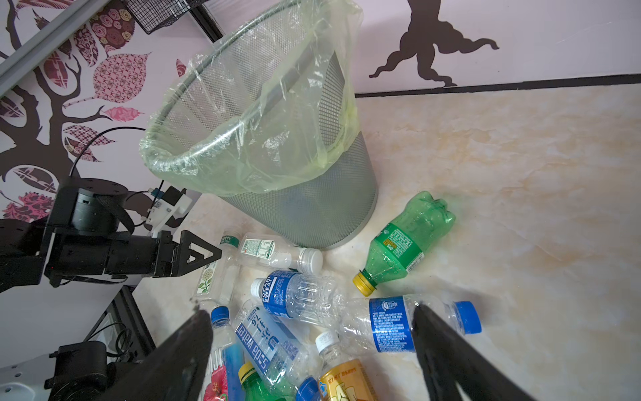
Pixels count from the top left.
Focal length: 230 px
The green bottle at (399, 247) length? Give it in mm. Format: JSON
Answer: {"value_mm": 159}
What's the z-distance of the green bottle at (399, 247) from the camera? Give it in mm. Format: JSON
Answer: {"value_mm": 292}
